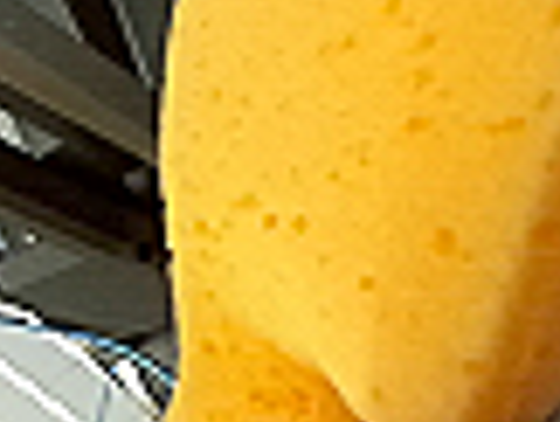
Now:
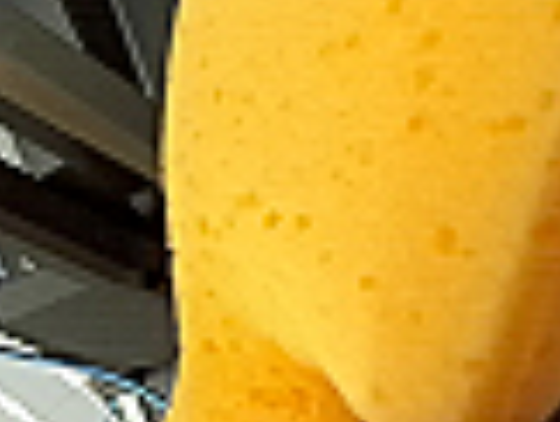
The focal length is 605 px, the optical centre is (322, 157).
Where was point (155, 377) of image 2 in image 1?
[151, 342]
